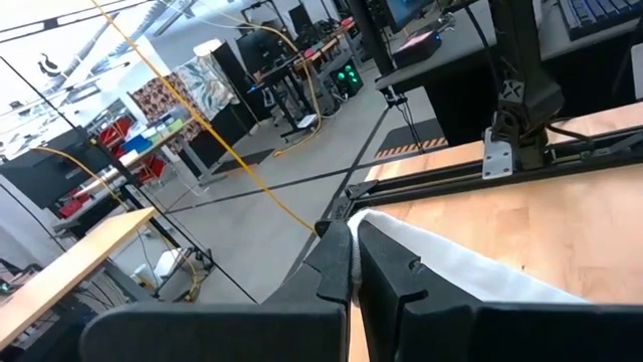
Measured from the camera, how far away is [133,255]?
3080 millimetres

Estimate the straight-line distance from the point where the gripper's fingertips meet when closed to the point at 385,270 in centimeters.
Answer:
3.8

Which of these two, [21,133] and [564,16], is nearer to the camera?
[564,16]

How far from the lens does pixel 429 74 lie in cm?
92.6

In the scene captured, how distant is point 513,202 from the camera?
1.785 ft

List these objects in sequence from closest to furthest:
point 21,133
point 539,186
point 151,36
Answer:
point 539,186 → point 21,133 → point 151,36

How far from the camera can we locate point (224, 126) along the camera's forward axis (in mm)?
4995

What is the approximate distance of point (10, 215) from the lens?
8.651 feet

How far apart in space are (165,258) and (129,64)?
273.3 cm

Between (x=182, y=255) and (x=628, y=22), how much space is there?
3.124 m

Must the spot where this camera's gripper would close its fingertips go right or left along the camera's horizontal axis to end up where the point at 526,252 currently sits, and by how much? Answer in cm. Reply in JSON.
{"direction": "right", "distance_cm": 27.6}

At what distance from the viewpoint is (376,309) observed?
0.082m

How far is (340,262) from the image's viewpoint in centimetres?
7.4

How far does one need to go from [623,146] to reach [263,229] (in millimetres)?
2676

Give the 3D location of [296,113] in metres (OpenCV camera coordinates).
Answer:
(-0.402, -1.068, 4.822)

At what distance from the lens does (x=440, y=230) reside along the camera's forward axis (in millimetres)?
581

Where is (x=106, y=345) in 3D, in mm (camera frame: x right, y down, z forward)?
(-24, 18, 36)

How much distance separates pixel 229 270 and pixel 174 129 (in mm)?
1889

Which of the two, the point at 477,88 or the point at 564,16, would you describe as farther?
the point at 477,88

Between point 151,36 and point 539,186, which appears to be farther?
point 151,36

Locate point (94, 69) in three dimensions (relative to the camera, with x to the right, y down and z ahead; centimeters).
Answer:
(-281.6, -141.8, 395.5)

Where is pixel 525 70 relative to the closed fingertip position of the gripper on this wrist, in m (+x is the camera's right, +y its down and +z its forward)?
(0.282, -0.185, 0.357)

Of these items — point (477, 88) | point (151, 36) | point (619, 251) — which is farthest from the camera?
point (151, 36)

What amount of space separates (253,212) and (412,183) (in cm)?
280.3

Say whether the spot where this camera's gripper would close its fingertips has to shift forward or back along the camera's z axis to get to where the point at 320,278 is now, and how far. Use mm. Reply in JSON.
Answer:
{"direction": "back", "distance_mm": 43}

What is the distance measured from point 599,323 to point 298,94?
188.60 inches

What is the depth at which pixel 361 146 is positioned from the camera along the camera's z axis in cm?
324.8
